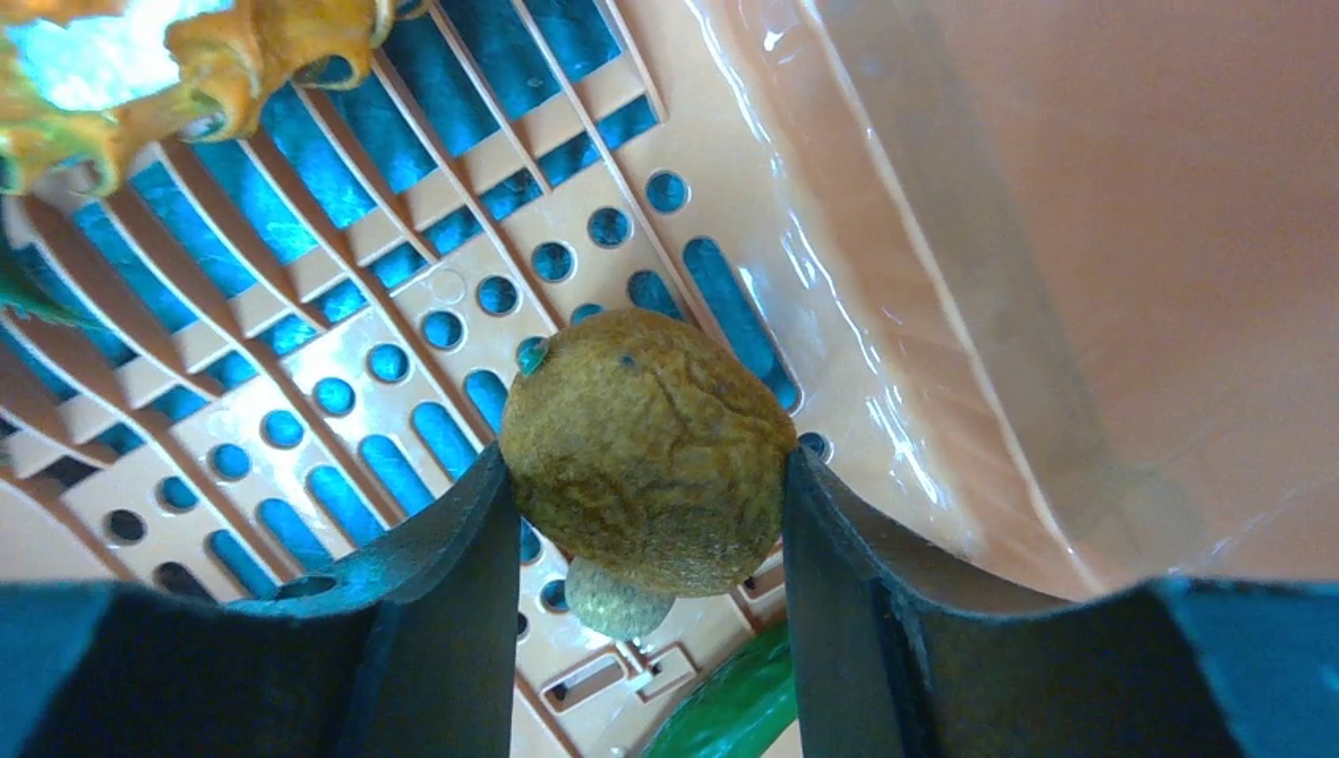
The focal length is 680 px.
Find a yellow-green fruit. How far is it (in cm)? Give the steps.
Pixel: (648, 433)
Opposite edges: (608, 571), (690, 327)
Apparent size = √((690 - 608)² + (571 - 327)²) = 257 px
True size ≈ 5.1 cm
Depth = focal length · true size / apparent size = 680 · 5.1 / 257 = 13.5 cm
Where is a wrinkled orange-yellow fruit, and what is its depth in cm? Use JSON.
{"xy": [239, 48], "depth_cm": 9.3}
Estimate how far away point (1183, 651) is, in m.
0.032
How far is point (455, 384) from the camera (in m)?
0.170
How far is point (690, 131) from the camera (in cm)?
16.0
